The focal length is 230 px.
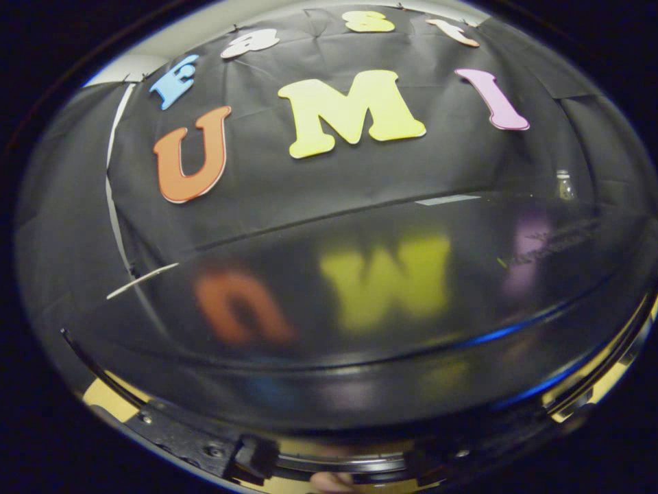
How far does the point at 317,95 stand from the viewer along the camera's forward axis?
45.2 cm

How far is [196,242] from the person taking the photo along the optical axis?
55.3 cm

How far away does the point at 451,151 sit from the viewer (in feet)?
1.479

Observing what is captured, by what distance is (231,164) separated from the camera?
50.3cm

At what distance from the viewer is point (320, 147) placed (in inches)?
19.06

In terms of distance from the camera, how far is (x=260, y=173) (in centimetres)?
50.6

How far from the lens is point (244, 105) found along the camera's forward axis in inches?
18.40

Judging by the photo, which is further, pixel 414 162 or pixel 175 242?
pixel 175 242

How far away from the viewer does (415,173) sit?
1.564 feet

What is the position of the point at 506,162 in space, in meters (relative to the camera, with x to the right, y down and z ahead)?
(0.507, -0.282, 0.434)

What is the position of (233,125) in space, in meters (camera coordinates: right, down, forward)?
(-0.268, -0.382, 0.480)

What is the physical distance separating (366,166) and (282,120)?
10.30 inches

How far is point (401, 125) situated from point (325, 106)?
0.659ft

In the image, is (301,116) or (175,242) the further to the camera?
(175,242)

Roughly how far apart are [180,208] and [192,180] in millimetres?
98

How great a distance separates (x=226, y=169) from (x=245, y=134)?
4.75 inches

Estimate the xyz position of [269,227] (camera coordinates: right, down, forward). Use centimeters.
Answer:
(-14.7, -5.5, 53.1)

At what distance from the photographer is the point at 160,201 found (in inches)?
21.00

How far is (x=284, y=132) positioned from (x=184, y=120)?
14.96 inches

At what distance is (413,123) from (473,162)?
7.73 inches
